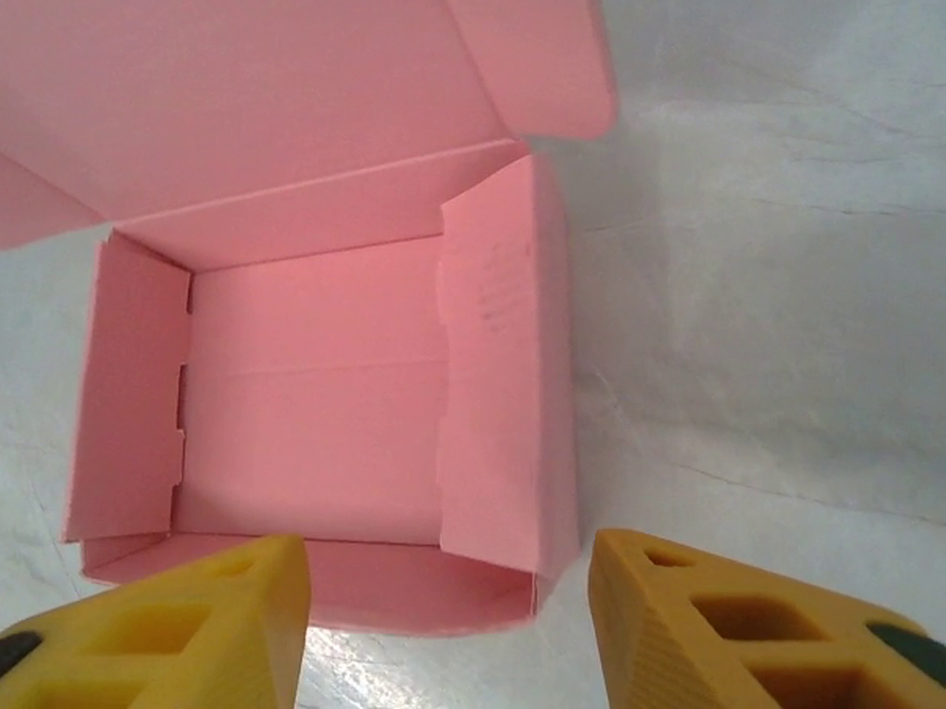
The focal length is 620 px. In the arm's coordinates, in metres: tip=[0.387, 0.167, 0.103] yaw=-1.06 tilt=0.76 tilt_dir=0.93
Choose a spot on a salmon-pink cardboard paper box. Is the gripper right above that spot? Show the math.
Salmon-pink cardboard paper box: pixel (328, 352)
Where the gripper would land: (523, 537)
Offset right in the picture: about -0.078 m
Offset up in the picture: about 0.055 m
Picture right, in the arm's axes = (cos(yaw), sin(yaw)) = (cos(-1.06), sin(-1.06)) = (0.489, -0.872)
Picture up, in the arm's axes = (-sin(yaw), cos(yaw)) = (0.872, 0.489)
Move = offset right * picture right + offset up * picture up = -0.078 * (0.489, -0.872) + 0.055 * (0.872, 0.489) = (0.010, 0.095) m
Target = tip + move = (0.387, 0.167) + (0.010, 0.095) = (0.397, 0.262) m
Distance to move = sqrt(0.010^2 + 0.095^2) = 0.096 m
Lined up (within 0.02 m)? 0.096 >= 0.02, so no
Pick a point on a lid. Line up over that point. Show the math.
Lid: pixel (119, 89)
Where the gripper would land: (523, 537)
Offset right in the picture: about -0.081 m
Offset up in the picture: about 0.101 m
Picture right, in the arm's axes = (cos(yaw), sin(yaw)) = (cos(-1.06), sin(-1.06)) = (0.489, -0.872)
Picture up, in the arm's axes = (-sin(yaw), cos(yaw)) = (0.872, 0.489)
Move = offset right * picture right + offset up * picture up = -0.081 * (0.489, -0.872) + 0.101 * (0.872, 0.489) = (0.048, 0.120) m
Target = tip + move = (0.387, 0.167) + (0.048, 0.120) = (0.435, 0.287) m
Distance to move = sqrt(0.048^2 + 0.120^2) = 0.129 m
Lined up already (within 0.02 m)? 0.129 >= 0.02, so no
